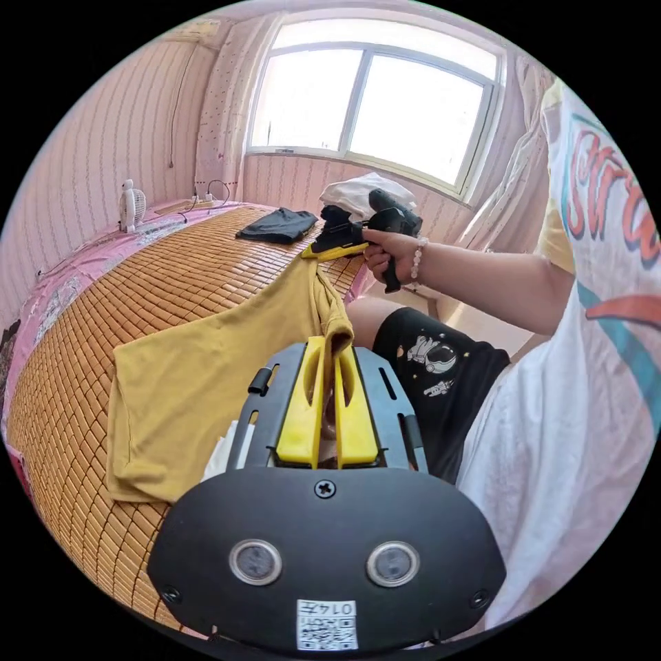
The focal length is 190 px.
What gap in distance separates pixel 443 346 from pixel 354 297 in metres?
0.347

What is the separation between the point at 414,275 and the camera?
0.861 feet

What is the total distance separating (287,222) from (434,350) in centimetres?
72.6

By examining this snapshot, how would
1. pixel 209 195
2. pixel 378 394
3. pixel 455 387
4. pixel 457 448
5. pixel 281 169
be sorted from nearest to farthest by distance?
pixel 378 394 → pixel 457 448 → pixel 455 387 → pixel 209 195 → pixel 281 169

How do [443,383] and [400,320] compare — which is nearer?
[443,383]

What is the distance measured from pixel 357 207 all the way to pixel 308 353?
56.3 centimetres

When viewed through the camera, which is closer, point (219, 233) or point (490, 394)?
point (490, 394)

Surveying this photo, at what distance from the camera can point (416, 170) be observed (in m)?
1.038

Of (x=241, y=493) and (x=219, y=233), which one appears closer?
(x=241, y=493)

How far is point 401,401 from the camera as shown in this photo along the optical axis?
0.079 metres

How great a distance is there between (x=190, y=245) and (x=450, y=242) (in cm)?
153.3

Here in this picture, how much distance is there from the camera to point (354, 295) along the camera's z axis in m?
0.542

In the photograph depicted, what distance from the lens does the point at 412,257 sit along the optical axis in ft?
0.831

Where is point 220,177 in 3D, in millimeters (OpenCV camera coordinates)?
(-937, -1326, 1121)

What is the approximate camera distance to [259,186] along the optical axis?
1.279m

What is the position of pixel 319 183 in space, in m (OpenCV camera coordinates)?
(-0.104, -1.146, 1.189)

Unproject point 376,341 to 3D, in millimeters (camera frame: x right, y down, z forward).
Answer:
(69, 7, 302)

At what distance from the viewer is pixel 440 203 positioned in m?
1.016

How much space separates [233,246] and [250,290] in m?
0.275

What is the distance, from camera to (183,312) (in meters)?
0.325

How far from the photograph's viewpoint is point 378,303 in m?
0.369

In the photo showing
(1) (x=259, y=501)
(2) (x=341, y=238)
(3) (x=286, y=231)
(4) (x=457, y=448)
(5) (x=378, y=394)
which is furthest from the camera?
(3) (x=286, y=231)

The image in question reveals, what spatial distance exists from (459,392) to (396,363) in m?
0.098
